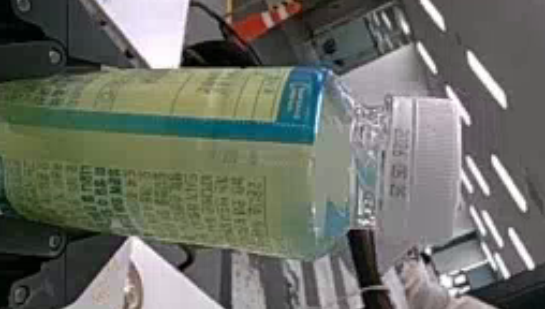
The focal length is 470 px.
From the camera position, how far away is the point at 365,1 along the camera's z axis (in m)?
8.285

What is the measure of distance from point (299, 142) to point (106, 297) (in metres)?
0.318

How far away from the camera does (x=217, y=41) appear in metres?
1.701

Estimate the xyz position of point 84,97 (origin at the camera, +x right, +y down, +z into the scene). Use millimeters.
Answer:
(-50, -15, 131)

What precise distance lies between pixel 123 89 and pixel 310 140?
0.055 meters

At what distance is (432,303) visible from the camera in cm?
145.1

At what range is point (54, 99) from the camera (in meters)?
0.131

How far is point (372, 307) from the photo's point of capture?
46.08 inches

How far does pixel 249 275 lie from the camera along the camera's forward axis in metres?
2.852

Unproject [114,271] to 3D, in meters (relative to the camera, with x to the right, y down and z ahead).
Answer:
(-0.126, 0.094, 0.391)

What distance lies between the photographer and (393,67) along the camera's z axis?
27.188 feet

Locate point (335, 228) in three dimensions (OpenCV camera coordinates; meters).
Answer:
(0.016, 0.018, 0.115)

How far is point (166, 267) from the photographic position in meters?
0.622

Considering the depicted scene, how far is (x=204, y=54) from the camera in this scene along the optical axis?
1.706 m
